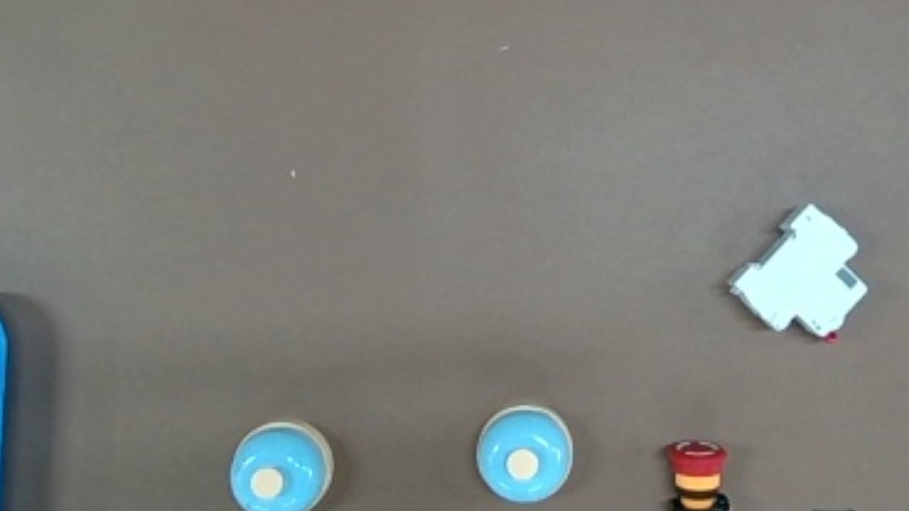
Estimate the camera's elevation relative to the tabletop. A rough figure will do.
It's 649 millimetres up.
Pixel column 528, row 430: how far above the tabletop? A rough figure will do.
Its height is 31 millimetres.
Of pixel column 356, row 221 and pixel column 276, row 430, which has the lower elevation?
It's pixel column 356, row 221.
